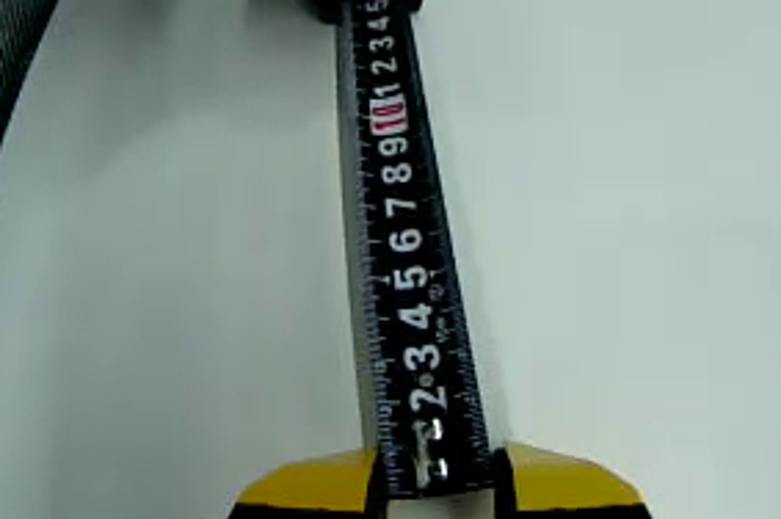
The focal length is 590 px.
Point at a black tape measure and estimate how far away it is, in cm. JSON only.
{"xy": [415, 360], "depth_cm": 12.5}
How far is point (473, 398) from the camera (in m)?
0.119
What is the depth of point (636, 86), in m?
0.184
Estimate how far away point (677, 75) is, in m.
0.186
